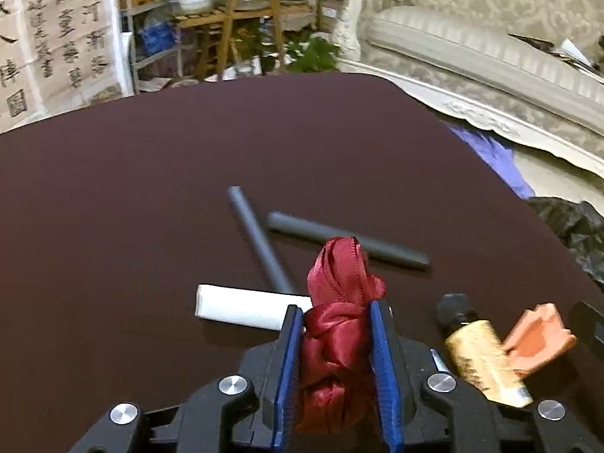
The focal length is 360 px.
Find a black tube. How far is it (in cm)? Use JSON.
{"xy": [286, 224], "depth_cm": 21.1}
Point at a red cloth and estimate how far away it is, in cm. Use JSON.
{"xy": [336, 376], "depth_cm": 10.2}
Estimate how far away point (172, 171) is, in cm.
24.3
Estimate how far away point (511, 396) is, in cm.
13.2
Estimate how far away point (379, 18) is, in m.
1.47
